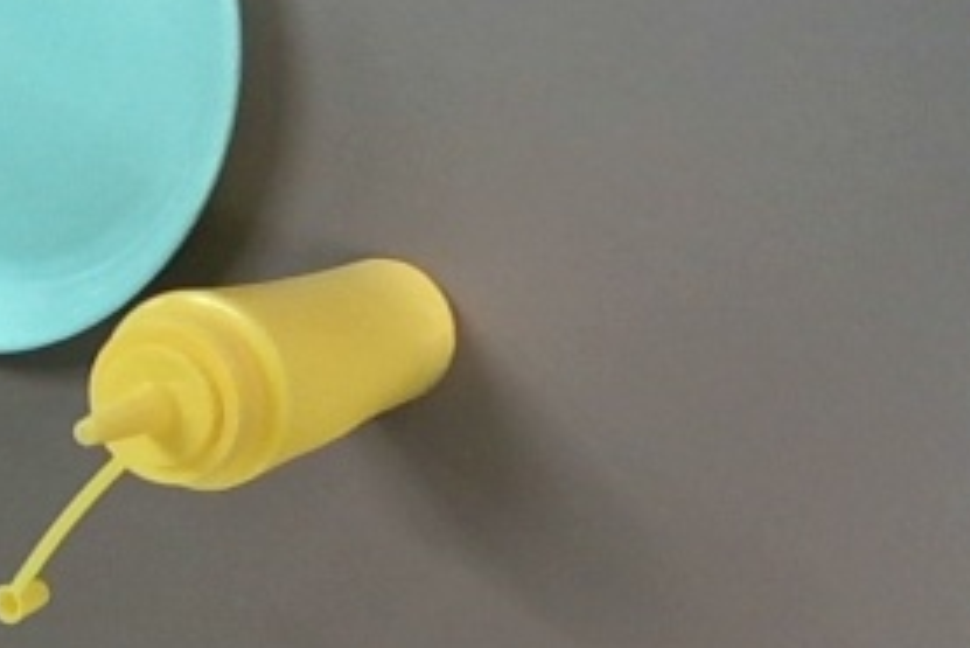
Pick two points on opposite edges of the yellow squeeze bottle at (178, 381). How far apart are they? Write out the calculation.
True size ≈ 4.6 cm
Opposite edges: (137, 309), (237, 486)
Apparent size = √((237 - 137)² + (486 - 309)²) = 203 px
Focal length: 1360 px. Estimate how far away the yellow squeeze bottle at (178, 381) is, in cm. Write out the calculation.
Depth = focal length · true size / apparent size = 1360 · 4.6 / 203 = 30.8 cm
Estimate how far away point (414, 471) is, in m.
0.452
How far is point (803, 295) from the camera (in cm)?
40.6
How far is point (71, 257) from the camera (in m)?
0.461
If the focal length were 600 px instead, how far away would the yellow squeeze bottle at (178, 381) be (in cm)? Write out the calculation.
Depth = focal length · true size / apparent size = 600 · 4.6 / 203 = 13.6 cm
